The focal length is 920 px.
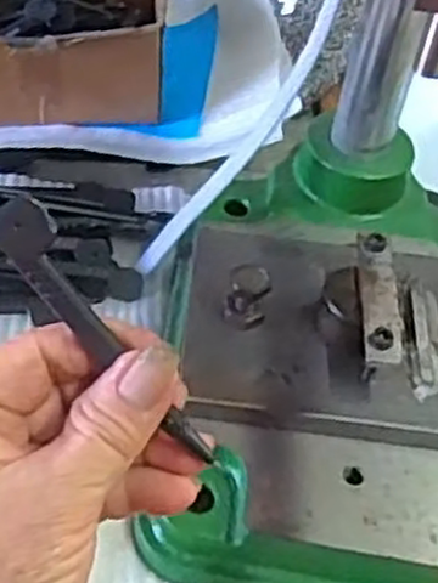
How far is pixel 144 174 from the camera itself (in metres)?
0.54

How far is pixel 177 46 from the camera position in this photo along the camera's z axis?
584 millimetres

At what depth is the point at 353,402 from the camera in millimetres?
391

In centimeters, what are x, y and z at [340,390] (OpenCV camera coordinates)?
(5.0, 4.0, 39.4)

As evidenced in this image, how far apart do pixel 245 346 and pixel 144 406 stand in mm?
144

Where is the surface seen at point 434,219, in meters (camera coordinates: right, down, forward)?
(0.116, -0.040, 0.503)

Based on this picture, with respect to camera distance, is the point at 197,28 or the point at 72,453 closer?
the point at 72,453

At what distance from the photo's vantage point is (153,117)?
21.05 inches

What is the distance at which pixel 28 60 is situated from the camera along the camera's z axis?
49.3cm

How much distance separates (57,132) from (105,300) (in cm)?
12.0

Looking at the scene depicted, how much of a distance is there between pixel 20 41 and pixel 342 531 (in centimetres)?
29.7

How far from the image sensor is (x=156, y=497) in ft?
0.94

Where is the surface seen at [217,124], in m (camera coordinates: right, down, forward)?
(-0.001, -0.099, 0.537)

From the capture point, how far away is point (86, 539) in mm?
250

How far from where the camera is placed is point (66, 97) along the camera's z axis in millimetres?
521

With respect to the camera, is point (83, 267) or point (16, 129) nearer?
point (83, 267)

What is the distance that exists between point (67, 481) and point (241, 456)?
0.479 ft

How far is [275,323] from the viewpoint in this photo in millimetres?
410

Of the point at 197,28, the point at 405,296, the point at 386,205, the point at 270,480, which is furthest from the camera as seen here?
the point at 197,28

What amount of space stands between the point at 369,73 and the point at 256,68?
0.12 meters

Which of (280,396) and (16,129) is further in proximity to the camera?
(16,129)

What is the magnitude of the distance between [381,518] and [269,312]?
9.6cm

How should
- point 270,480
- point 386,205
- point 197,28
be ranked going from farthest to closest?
1. point 197,28
2. point 386,205
3. point 270,480
